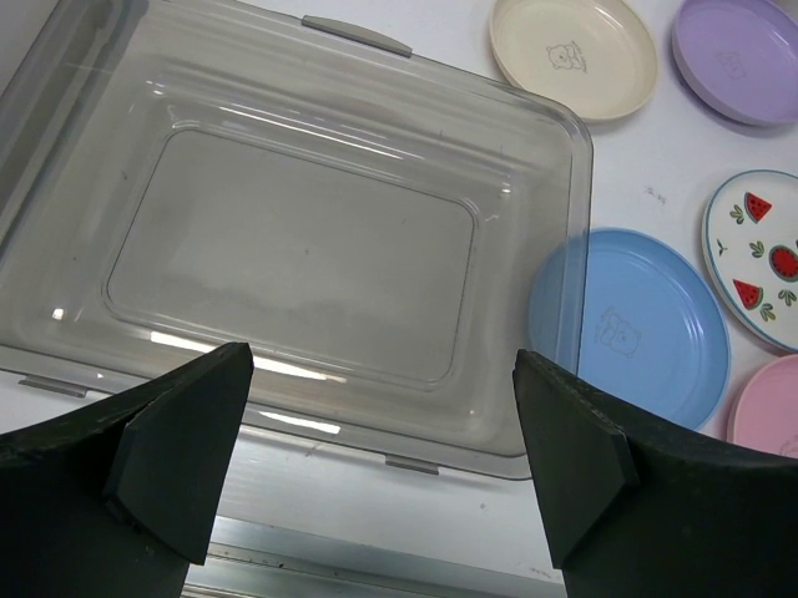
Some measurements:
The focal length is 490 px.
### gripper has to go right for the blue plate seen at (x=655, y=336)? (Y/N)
Y

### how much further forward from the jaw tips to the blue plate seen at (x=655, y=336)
The blue plate seen at (x=655, y=336) is 18.7 cm ahead.

